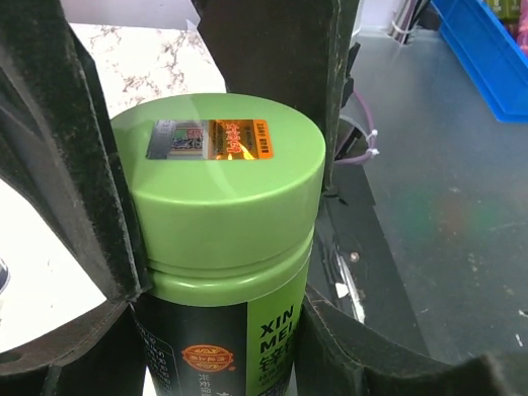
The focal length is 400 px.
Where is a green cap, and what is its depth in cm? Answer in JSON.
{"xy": [217, 210], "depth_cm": 6.7}
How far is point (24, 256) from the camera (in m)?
0.380
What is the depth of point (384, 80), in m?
0.625
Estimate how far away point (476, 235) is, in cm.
47.1
